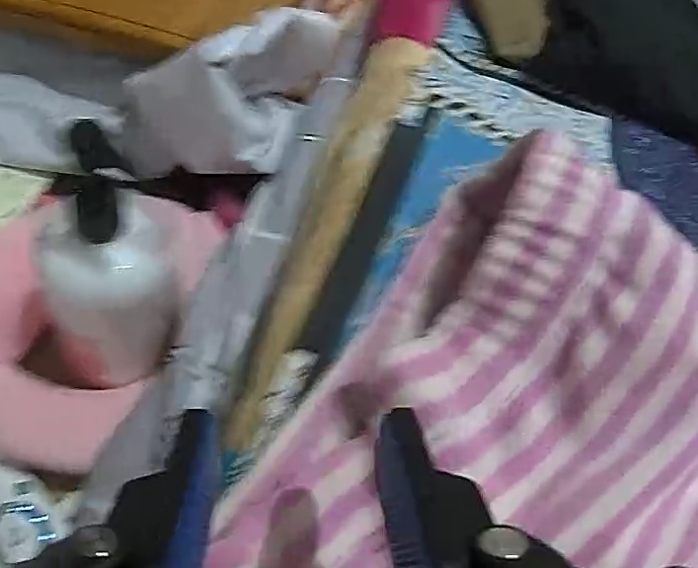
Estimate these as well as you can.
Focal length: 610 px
### Please compute the straight-line distance between the surface at [452, 137] and the surface at [630, 180]. [mm] Leave out the unit.
121

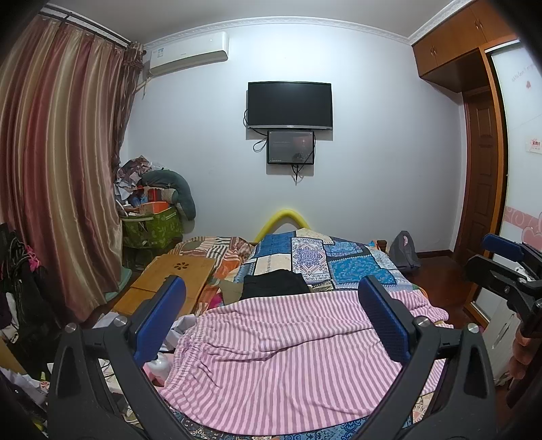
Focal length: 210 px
### Please compute the straight-line distance between the surface at [100, 145] and the surface at [161, 175]. [mm] Leave out the unit.
673

